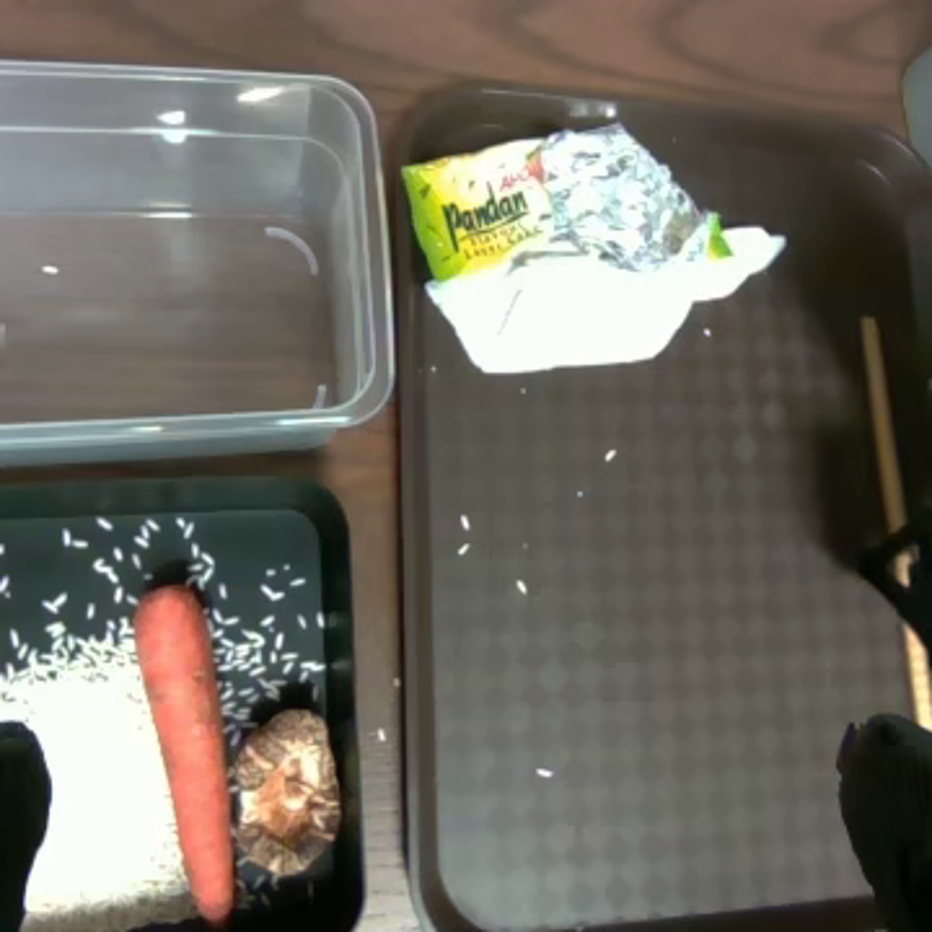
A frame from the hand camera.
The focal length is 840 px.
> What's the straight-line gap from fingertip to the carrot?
About 10.3 inches.
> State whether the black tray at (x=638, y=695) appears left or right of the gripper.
Right.
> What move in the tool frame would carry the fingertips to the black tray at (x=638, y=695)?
Right 3.5 inches, down 7.6 inches, forward 9.2 inches.
